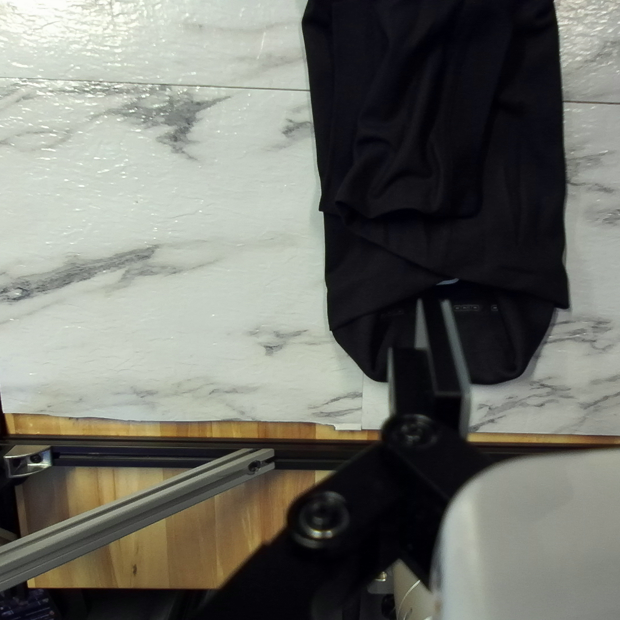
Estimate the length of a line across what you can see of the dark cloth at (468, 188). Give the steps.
True span ≈ 18.6 cm
Edge pixels: (321, 194), (564, 185)
Span in pixels = sqrt((564 - 321)^2 + (194 - 185)^2) = 243 px
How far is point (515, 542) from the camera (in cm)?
6.9
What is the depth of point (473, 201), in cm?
44.6
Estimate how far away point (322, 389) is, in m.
0.517
